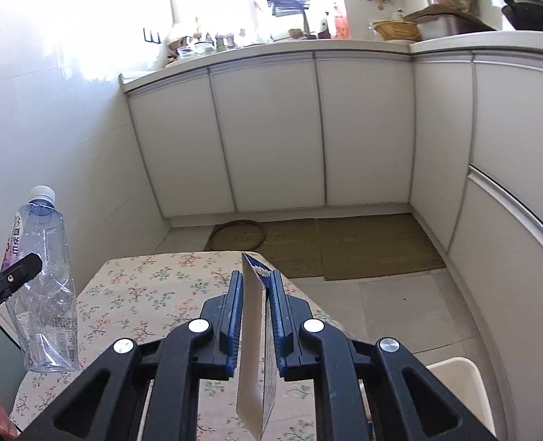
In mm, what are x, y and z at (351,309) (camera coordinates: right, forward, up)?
(243, 682, -266)

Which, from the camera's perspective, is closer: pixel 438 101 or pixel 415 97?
pixel 438 101

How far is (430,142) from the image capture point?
0.726 metres

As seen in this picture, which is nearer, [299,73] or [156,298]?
[156,298]

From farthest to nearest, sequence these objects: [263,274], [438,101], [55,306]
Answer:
[438,101] → [55,306] → [263,274]

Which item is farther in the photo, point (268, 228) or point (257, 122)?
point (268, 228)

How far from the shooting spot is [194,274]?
501 mm

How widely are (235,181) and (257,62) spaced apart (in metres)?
0.500

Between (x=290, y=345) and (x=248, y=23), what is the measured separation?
161.5 centimetres

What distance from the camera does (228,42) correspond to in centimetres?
118.6

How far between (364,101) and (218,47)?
974 millimetres

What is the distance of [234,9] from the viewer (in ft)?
3.528

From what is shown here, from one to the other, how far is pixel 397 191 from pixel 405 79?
0.483 meters

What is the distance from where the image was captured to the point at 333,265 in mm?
859

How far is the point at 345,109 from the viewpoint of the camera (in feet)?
2.708

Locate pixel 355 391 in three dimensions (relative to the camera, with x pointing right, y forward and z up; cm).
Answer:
(2.3, 5.0, -4.4)

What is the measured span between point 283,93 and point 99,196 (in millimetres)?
771

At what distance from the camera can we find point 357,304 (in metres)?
0.693

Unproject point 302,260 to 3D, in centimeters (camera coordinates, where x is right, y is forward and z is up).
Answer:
(11.5, 90.5, -14.8)

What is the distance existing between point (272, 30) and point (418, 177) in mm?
997

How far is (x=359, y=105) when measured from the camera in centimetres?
80.9

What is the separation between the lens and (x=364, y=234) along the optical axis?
97.9cm

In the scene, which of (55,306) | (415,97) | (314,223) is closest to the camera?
(55,306)
